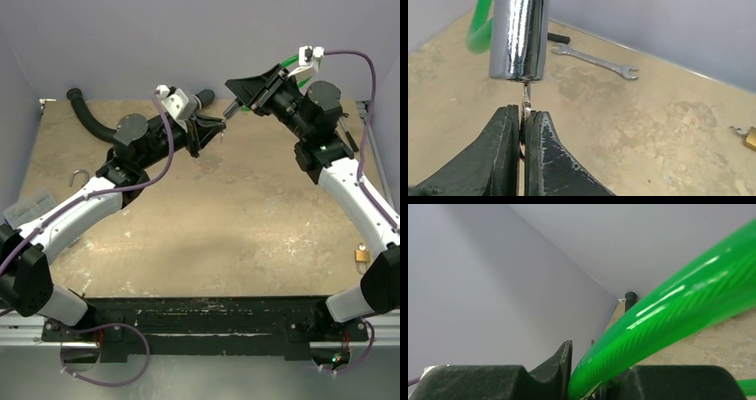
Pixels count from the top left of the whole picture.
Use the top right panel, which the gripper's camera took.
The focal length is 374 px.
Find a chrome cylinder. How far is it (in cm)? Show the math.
Pixel: (518, 28)
Endpoints: (493, 26), (546, 30)
Size in pixels = √((546 - 493)² + (30 - 26)²) = 53 px
True size ≈ 2.0 cm
Depth = focal length · true size / size in pixels = 374 · 2.0 / 53 = 14.1 cm
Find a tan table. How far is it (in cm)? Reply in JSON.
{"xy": [657, 115], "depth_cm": 61.2}
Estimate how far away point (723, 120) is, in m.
0.611
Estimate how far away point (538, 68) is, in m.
0.143
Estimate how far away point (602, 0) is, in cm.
77.7
